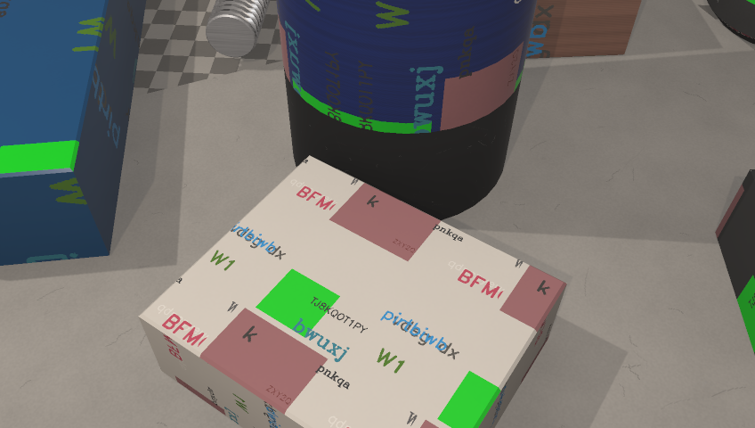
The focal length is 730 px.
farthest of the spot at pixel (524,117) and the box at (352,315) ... the spot at pixel (524,117)
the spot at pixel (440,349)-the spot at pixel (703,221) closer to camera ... the spot at pixel (440,349)
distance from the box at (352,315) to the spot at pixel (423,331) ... 0.018 m
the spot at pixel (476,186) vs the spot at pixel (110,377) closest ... the spot at pixel (110,377)
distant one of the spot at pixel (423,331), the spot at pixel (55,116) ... the spot at pixel (55,116)
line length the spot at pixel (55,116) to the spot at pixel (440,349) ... 0.130 m
